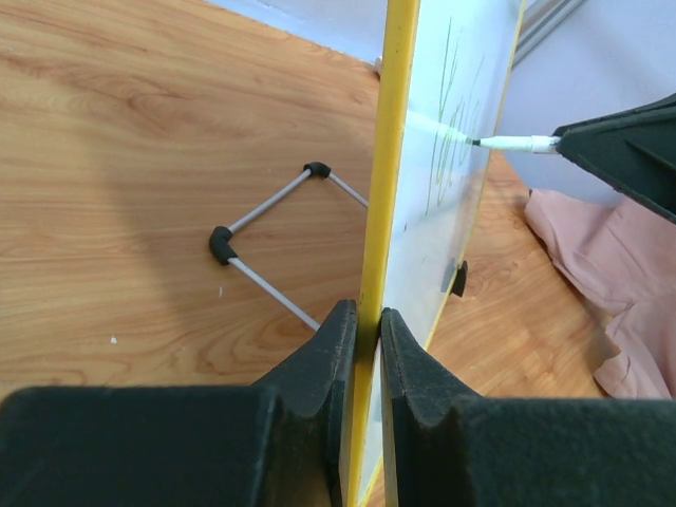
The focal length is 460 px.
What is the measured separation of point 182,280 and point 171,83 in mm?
165

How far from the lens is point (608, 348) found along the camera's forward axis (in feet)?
1.971

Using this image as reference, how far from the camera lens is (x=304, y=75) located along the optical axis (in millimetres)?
477

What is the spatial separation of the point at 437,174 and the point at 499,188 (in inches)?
22.31

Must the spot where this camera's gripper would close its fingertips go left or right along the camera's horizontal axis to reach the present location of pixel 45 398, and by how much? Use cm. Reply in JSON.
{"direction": "left", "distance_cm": 3.2}

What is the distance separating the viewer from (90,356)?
199mm

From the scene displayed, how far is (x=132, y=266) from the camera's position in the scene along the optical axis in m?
0.235

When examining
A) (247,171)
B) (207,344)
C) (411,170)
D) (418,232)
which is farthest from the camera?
(247,171)

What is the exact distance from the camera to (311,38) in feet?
1.849

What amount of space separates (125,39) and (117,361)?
0.790ft

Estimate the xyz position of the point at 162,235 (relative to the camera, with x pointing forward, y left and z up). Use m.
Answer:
(0.257, 0.096, 0.010)

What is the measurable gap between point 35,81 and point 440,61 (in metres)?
0.240

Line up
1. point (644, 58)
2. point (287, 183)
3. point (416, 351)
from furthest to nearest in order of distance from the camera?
point (644, 58)
point (287, 183)
point (416, 351)

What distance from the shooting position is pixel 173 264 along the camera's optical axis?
0.824 feet

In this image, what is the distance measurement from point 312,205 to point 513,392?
0.239 metres

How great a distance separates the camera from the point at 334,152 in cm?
42.8

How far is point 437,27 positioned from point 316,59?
440 millimetres

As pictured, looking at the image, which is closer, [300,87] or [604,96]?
[300,87]

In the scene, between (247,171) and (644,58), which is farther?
(644,58)

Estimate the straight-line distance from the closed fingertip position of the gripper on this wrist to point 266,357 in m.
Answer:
0.121

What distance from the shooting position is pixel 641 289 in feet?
1.985

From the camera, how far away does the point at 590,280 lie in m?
0.635

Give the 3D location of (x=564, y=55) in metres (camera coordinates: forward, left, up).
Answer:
(0.794, -0.409, 0.358)

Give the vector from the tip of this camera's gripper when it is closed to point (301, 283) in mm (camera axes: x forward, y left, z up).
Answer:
(153, 33, 0)

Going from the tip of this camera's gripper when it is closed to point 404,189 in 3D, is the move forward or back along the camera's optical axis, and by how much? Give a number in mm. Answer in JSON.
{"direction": "back", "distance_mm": 25}

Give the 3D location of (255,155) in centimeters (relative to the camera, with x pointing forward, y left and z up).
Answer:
(34.8, 6.2, 7.3)

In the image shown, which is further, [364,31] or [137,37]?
[364,31]
